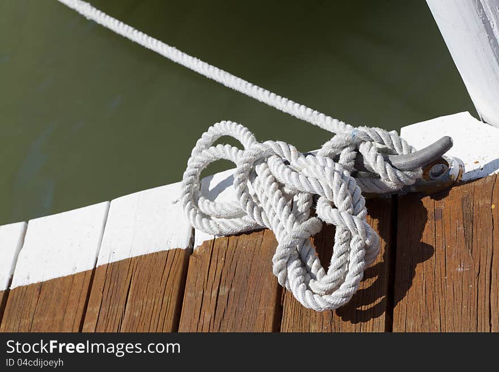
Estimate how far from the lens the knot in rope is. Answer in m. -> 1.26 meters
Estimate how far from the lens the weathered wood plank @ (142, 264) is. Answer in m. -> 1.39 meters
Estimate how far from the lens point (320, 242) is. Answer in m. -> 1.30 meters
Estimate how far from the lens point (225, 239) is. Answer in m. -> 1.36 meters
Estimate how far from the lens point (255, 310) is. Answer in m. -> 1.28 meters
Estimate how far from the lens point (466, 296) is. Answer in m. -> 1.19 meters
